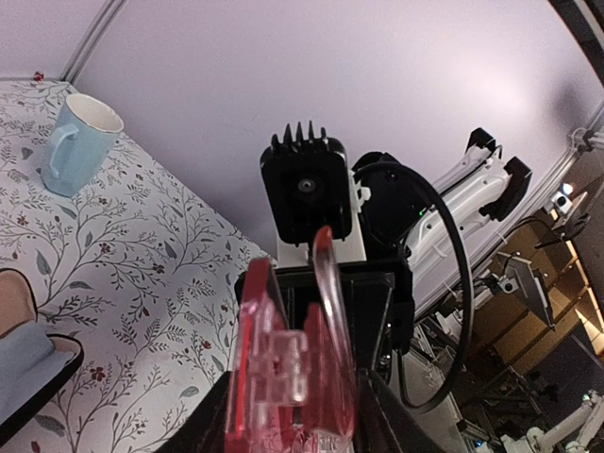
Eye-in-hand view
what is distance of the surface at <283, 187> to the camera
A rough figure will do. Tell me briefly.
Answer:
Roughly 137 millimeters from the viewpoint.
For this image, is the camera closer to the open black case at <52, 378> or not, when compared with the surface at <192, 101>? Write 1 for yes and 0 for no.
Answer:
1
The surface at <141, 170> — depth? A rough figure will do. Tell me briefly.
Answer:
526 millimeters from the camera.
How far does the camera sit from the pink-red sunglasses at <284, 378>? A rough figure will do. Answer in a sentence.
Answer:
That's 68 millimeters.
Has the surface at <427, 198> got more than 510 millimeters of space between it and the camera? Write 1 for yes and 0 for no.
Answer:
0
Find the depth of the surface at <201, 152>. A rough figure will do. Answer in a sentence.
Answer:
The surface at <201, 152> sits about 634 millimeters away.
